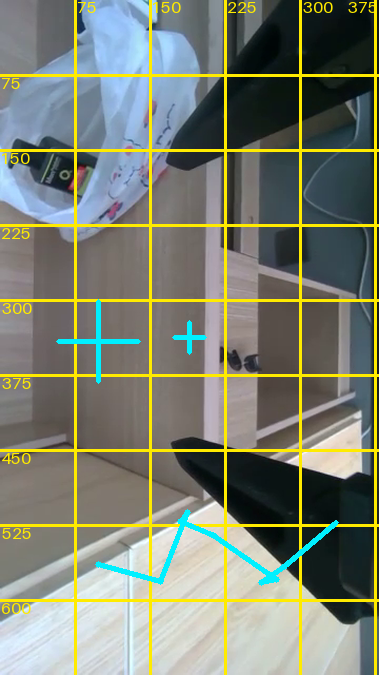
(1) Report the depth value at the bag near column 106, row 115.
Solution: 39.2 centimetres
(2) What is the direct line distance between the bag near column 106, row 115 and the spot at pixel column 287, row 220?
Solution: 84.7 centimetres
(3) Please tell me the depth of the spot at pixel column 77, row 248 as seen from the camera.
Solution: 61.5 centimetres
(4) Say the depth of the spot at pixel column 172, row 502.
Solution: 42.3 centimetres
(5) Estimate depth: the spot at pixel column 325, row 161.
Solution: 105.8 centimetres
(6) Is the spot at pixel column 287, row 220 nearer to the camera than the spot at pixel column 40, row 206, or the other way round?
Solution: the spot at pixel column 40, row 206
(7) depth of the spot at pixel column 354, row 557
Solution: 6.5 centimetres
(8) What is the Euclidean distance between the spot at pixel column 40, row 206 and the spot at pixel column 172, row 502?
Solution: 45.6 centimetres
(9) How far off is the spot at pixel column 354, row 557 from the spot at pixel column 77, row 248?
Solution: 63.7 centimetres
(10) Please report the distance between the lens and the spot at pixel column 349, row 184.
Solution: 101.8 centimetres
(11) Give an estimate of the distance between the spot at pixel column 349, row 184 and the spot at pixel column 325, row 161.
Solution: 11.3 centimetres
